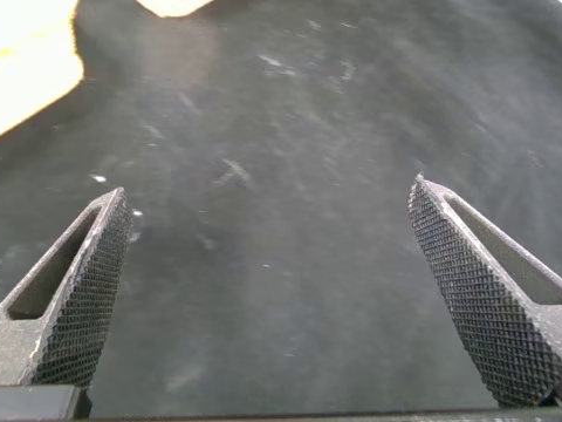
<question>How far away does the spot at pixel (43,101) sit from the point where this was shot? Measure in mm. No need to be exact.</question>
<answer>242mm.</answer>
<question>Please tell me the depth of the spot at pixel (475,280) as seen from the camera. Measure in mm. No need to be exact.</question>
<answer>93mm.</answer>
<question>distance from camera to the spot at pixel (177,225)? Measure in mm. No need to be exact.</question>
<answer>244mm.</answer>
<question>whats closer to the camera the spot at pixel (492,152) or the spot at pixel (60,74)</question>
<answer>The spot at pixel (60,74).</answer>
